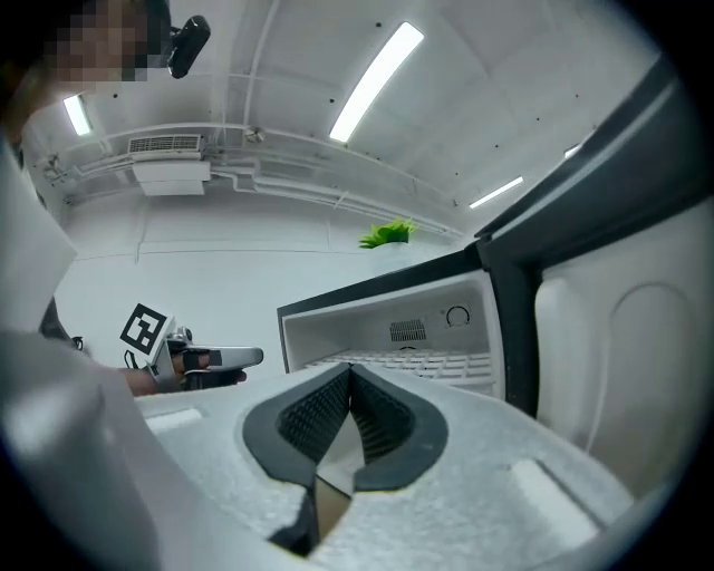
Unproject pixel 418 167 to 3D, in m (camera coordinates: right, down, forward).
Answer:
(1.295, -2.340, 2.933)

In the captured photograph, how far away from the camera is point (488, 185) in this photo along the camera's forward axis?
133.50 inches

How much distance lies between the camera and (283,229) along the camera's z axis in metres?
2.25

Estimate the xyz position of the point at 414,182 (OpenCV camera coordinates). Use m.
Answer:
(1.272, -2.159, 3.213)

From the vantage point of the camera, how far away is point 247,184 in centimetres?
172.4

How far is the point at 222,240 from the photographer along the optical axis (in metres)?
1.79

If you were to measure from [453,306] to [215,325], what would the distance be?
221.5cm

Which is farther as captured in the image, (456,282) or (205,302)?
(205,302)

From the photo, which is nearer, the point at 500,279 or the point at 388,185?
the point at 500,279

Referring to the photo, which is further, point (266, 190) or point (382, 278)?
point (266, 190)

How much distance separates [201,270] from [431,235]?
185.83 inches

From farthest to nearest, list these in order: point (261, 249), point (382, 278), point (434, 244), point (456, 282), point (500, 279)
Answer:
1. point (434, 244)
2. point (261, 249)
3. point (382, 278)
4. point (456, 282)
5. point (500, 279)

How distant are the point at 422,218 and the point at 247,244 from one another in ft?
10.05

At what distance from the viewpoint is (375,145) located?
2.37m

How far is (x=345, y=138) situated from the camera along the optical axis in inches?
54.06

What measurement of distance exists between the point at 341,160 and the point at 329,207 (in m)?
0.83

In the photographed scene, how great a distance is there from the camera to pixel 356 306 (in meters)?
0.22

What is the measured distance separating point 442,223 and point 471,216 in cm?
135.1

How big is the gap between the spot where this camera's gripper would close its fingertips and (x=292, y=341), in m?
0.29

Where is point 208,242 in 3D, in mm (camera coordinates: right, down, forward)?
(-1841, -501, 1688)

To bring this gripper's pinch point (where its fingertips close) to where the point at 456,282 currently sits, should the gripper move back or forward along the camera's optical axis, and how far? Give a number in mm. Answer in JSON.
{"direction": "forward", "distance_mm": 38}

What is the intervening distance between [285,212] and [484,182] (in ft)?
15.33

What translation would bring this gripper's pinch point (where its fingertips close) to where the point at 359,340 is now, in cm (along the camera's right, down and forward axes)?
(2.0, 11.6, 36.8)

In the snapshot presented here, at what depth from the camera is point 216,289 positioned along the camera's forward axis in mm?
1652

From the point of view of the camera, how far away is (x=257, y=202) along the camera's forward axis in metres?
2.12

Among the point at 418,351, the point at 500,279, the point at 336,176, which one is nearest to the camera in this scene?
the point at 500,279

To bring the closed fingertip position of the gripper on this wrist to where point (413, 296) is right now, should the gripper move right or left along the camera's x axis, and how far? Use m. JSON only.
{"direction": "right", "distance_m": 0.072}
